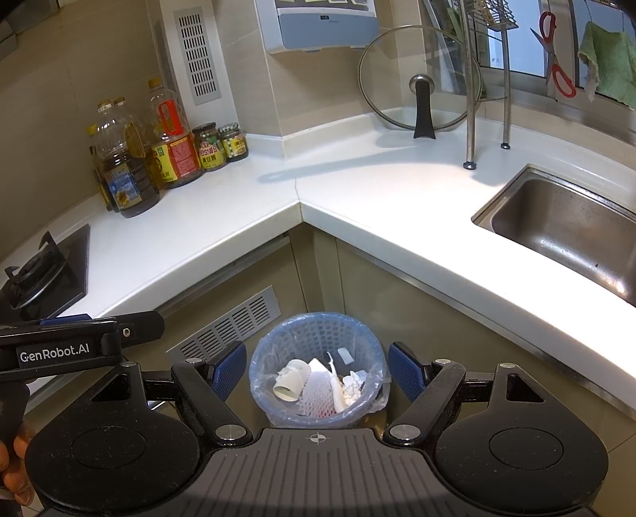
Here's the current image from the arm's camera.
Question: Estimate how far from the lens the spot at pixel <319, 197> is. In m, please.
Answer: Estimated at 0.479 metres.

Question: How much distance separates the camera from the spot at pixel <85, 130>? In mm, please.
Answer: Looks like 568 millimetres.

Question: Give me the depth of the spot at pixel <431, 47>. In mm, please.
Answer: Around 639 millimetres.

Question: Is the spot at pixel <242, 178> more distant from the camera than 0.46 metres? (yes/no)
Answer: yes

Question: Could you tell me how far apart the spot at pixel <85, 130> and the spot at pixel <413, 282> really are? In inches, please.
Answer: They're about 35.2 inches apart.

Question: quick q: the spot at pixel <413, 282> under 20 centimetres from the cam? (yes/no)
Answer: no

